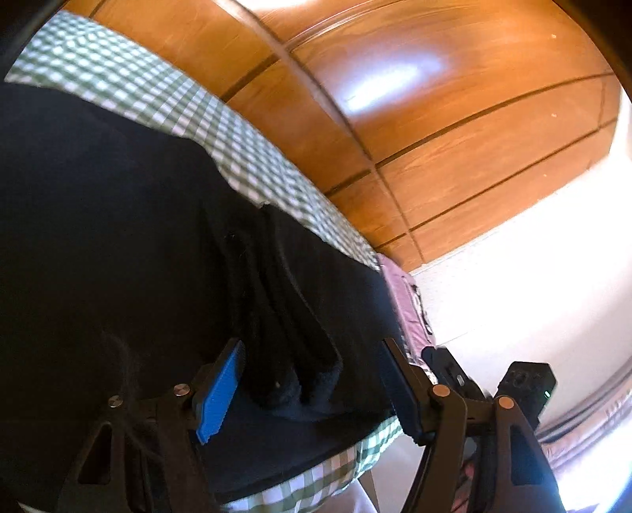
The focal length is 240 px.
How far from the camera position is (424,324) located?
0.73 m

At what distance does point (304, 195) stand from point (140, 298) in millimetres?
362

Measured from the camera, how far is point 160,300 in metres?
0.12

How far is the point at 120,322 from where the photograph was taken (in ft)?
0.32

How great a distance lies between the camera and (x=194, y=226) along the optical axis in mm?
170

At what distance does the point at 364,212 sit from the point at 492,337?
87.3 cm

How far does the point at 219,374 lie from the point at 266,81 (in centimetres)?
48.5

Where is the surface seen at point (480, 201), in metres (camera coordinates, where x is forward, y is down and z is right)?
(0.702, -0.258, 0.614)

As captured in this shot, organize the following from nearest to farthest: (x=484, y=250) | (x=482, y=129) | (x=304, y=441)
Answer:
(x=304, y=441)
(x=482, y=129)
(x=484, y=250)

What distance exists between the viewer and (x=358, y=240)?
63.5cm

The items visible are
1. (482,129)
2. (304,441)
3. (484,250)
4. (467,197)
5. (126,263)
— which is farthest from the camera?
(484,250)

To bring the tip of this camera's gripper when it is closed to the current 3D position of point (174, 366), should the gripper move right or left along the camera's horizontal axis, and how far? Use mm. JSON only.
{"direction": "left", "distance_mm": 77}

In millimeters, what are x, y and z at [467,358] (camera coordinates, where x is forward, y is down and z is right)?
(940, 417, 744)

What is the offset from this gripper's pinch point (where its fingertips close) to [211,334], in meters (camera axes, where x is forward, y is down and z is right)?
(0.014, 0.006, -0.065)

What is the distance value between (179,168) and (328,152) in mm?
420

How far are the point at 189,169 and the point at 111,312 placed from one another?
14.3cm

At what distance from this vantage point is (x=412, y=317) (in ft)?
2.17

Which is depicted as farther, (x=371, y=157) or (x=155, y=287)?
(x=371, y=157)

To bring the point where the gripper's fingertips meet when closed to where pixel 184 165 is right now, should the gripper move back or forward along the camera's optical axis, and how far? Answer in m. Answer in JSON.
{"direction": "forward", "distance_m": 0.048}

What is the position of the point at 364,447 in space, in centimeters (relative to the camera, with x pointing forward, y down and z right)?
(22.3, 20.6, 6.1)

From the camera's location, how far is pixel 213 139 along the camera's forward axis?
0.820 feet

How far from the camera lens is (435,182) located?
0.62m

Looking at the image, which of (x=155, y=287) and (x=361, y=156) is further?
(x=361, y=156)

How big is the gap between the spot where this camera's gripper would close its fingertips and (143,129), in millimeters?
223

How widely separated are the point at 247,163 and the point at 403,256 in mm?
812

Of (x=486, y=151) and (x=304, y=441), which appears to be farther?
(x=486, y=151)

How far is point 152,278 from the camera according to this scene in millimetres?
125
